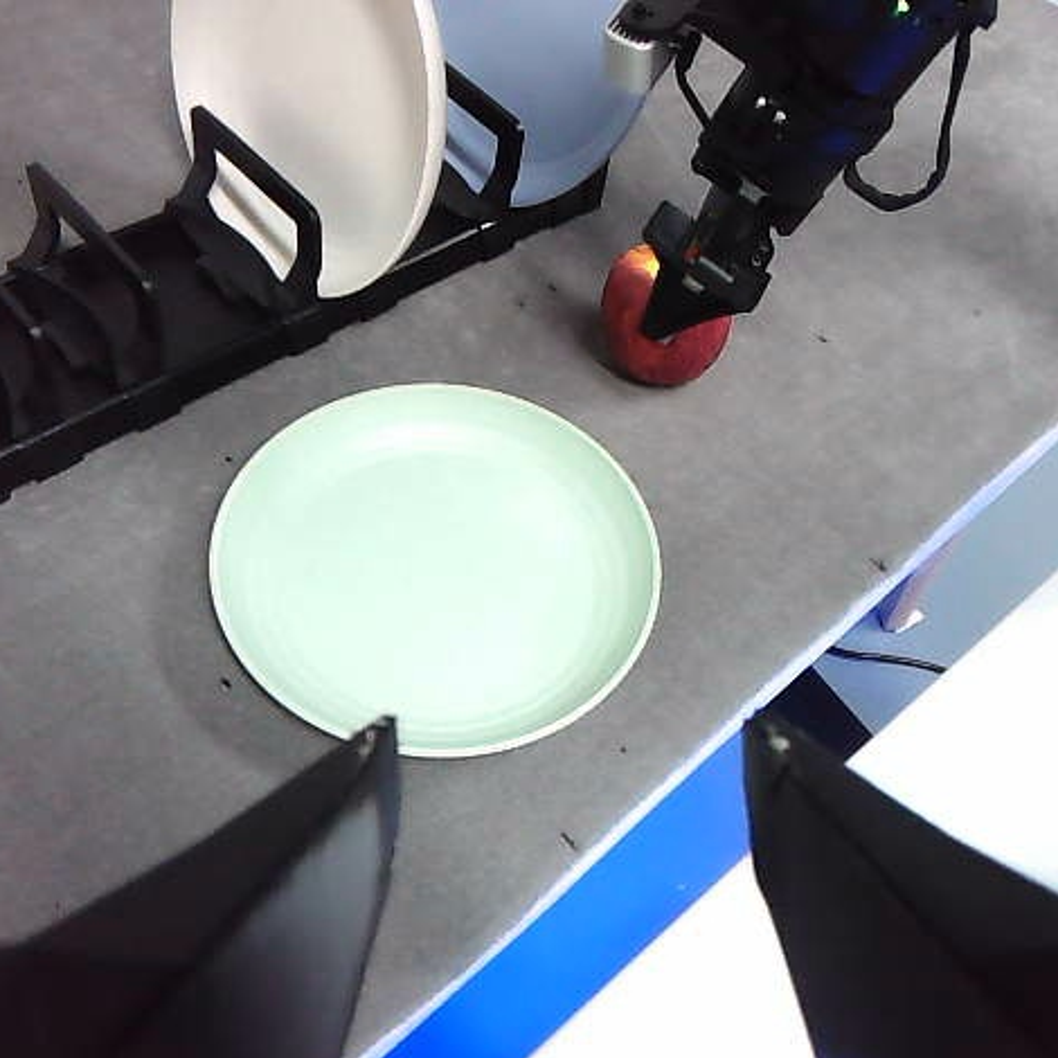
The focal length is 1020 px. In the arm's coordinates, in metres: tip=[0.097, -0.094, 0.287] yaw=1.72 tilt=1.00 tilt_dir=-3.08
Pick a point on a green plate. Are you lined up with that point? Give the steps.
Green plate: pixel (435, 561)
Going straight down, the gripper lands: below the picture
Gap right in the picture ≈ -0.028 m
Gap up in the picture ≈ 0.218 m
Picture right, in the arm's axes = (cos(yaw), sin(yaw)) = (cos(1.72), sin(1.72)) = (-0.149, 0.989)
Picture up, in the arm's axes = (-sin(yaw), cos(yaw)) = (-0.989, -0.149)
Move = gap right × picture right + gap up × picture up = -0.028 × (-0.149, 0.989) + 0.218 × (-0.989, -0.149) = (-0.211, -0.060) m
Target = tip + move = (0.097, -0.094) + (-0.211, -0.060) = (-0.114, -0.154) m
Distance to move = √((-0.211)² + (-0.060)²) = 0.219 m
Lined up (within 0.02 m)? 0.219 ≥ 0.02, so no
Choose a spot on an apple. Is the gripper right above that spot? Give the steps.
Apple: pixel (678, 359)
Going straight down, the gripper lands: below the picture
Gap right in the picture ≈ 0.092 m
Gap up in the picture ≈ 0.349 m
Picture right, in the arm's axes = (cos(yaw), sin(yaw)) = (cos(1.72), sin(1.72)) = (-0.149, 0.989)
Picture up, in the arm's axes = (-sin(yaw), cos(yaw)) = (-0.989, -0.149)
Move = gap right × picture right + gap up × picture up = 0.092 × (-0.149, 0.989) + 0.349 × (-0.989, -0.149) = (-0.359, 0.039) m
Target = tip + move = (0.097, -0.094) + (-0.359, 0.039) = (-0.262, -0.055) m
Distance to move = √((-0.359)² + 0.039²) = 0.361 m
Lined up (within 0.02 m)? 0.361 ≥ 0.02, so no
